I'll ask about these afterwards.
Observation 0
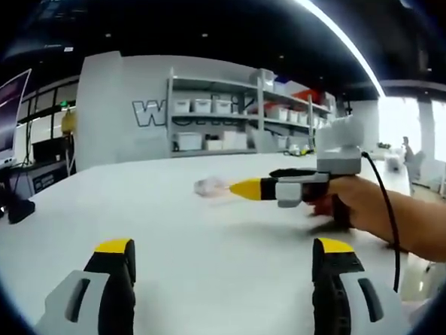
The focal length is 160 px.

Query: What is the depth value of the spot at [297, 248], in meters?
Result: Approximately 0.15 metres
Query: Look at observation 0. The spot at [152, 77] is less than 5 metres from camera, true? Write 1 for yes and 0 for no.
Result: 1
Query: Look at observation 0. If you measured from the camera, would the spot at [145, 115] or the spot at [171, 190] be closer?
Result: The spot at [171, 190]
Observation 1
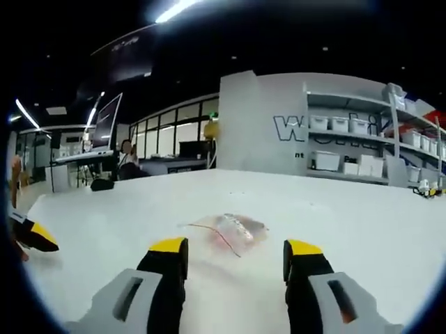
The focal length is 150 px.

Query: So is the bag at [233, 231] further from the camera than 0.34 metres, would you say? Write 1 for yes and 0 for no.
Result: 0
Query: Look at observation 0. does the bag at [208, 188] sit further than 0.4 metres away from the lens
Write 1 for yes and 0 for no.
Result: 0
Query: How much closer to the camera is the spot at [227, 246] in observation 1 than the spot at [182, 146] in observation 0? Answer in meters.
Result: 2.20 metres
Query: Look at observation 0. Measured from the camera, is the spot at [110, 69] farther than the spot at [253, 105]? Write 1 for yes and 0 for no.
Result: 0
